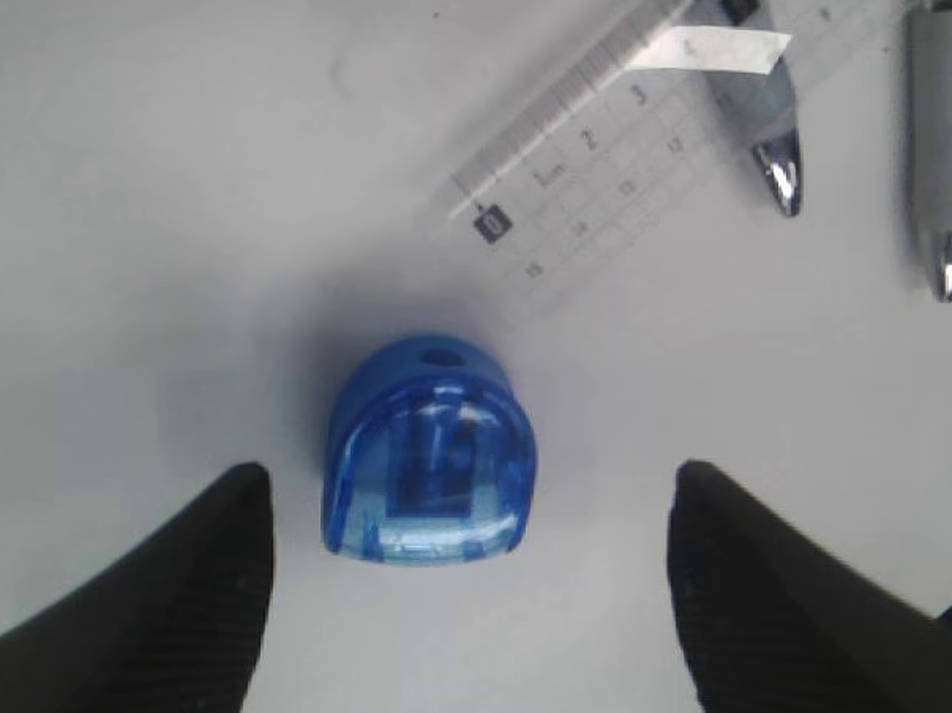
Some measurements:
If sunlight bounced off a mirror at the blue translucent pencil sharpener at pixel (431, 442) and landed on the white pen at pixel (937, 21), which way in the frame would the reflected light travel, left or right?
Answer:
Right
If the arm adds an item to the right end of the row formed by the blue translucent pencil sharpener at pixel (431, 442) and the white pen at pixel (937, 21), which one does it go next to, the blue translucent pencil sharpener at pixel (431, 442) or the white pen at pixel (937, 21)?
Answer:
The white pen
